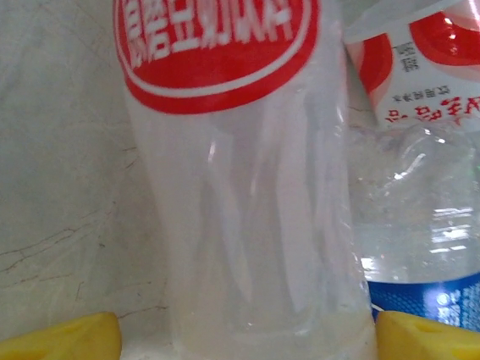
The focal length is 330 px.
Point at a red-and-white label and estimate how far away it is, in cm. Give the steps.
Pixel: (193, 55)
Edges: (118, 57), (309, 57)
Size in pixels = 309 - 118 = 191 px
Real size ≈ 3.9 cm
Distance = focal length × real size / size in pixels = 330 × 3.9 / 191 = 6.7 cm
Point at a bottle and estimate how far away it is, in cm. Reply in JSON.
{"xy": [236, 86], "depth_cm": 6.2}
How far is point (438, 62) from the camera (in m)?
0.112
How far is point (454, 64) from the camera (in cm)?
11.0
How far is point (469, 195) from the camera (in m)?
0.099
